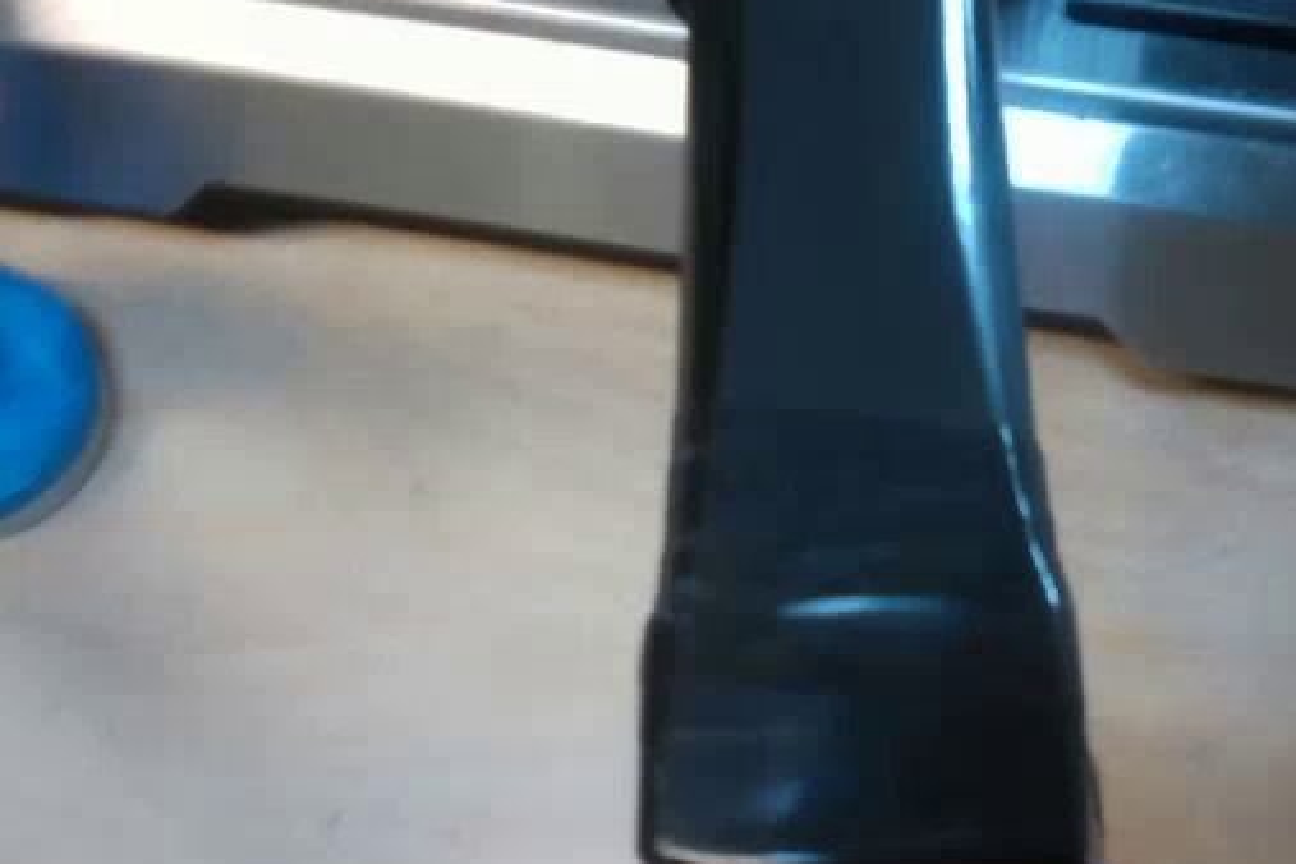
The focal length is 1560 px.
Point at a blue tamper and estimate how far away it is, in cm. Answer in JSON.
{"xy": [39, 394], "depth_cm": 26.9}
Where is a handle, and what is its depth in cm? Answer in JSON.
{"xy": [857, 471], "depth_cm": 9.5}
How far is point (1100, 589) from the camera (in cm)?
27.3
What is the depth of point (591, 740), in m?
0.266
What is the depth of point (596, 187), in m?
0.245
